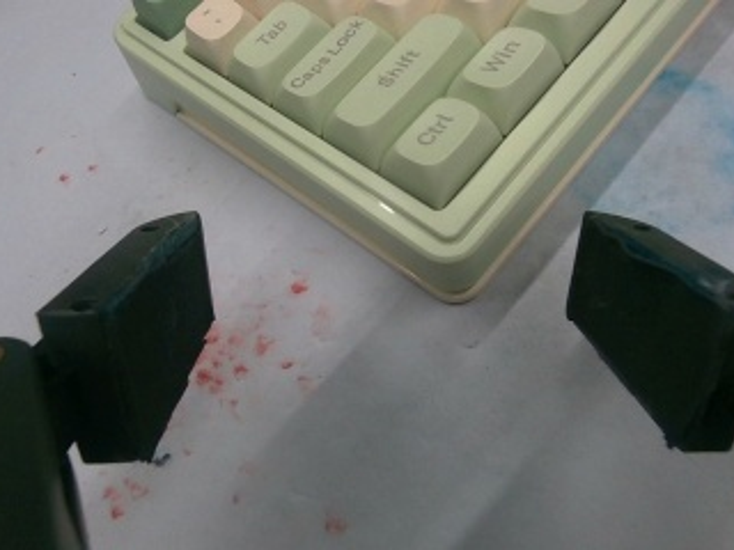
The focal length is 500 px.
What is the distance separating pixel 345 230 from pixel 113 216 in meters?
0.085

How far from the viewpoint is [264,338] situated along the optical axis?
0.130 meters

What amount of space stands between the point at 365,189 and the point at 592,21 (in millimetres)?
65

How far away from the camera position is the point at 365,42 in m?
0.122

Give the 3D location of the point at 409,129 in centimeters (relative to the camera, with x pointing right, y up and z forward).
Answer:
(0.9, 3.2, 10.9)

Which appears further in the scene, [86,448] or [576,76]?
[576,76]

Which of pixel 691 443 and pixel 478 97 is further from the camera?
pixel 478 97

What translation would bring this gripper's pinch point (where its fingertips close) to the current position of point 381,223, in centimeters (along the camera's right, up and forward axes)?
(-0.1, 0.7, 0.3)

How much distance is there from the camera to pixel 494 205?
106 mm

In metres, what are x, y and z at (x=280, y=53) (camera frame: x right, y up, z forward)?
(-0.022, 0.057, 0.127)

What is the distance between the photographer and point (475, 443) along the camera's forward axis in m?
0.106

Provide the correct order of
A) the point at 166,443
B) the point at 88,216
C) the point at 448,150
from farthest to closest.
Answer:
the point at 88,216
the point at 166,443
the point at 448,150

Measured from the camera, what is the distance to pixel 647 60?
4.69 inches

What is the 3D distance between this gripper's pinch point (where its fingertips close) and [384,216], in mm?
9

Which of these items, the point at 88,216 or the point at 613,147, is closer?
the point at 613,147

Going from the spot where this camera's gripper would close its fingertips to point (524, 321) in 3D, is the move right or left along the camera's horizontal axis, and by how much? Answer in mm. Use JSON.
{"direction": "right", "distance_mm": 32}

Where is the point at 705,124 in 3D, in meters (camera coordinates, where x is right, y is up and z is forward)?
(0.083, 0.037, 0.121)

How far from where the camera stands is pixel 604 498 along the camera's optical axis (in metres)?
0.095

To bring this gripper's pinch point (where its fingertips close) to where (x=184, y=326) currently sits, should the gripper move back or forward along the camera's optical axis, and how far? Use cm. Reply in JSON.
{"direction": "back", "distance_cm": 1.7}

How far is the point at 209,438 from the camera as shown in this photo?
0.122 metres

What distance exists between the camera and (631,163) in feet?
0.401

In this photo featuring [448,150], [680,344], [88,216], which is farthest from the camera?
[88,216]

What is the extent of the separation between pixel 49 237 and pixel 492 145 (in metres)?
0.149

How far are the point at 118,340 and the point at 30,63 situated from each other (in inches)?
8.51

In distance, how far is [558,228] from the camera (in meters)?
0.121

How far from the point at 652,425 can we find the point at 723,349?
37 mm
